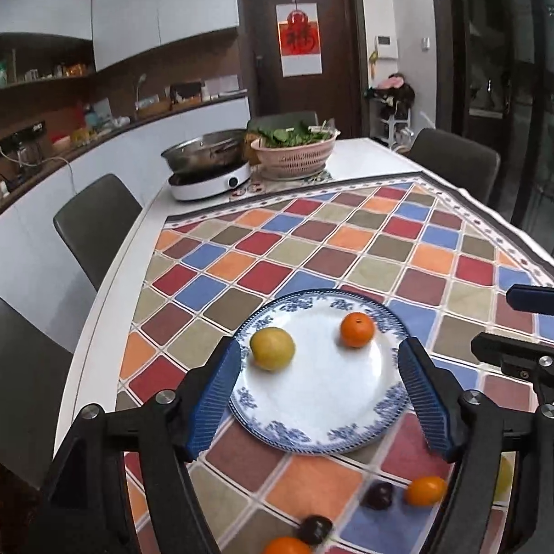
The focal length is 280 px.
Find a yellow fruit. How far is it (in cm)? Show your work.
Position in the image: (272, 345)
Edges: (267, 327), (279, 370)
Apparent span = sqrt((279 - 267)**2 + (370 - 327)**2) = 45 px
Physical span ~ 4.7 cm
Depth = focal length * physical span / apparent span = 280 * 4.7 / 45 = 29.2 cm
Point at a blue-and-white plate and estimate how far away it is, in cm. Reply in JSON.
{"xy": [336, 397], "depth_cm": 26.9}
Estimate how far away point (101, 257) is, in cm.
62.6
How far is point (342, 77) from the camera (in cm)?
199.0
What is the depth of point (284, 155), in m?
0.673
